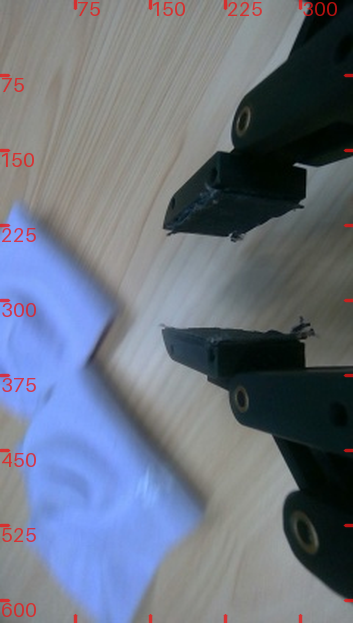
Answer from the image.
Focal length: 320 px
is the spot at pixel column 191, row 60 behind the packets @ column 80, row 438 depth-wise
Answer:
Nope
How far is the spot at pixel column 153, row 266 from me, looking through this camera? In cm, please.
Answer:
14.6
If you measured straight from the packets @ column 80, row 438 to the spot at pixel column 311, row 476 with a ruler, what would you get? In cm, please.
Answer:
12.7
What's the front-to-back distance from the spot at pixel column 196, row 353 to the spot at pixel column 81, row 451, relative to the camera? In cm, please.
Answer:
8.0
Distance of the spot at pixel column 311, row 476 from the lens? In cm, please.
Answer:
6.1
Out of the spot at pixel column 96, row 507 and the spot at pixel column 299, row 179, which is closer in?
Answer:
spot at pixel column 299, row 179
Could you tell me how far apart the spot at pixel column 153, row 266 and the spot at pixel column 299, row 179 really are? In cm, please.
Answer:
8.1
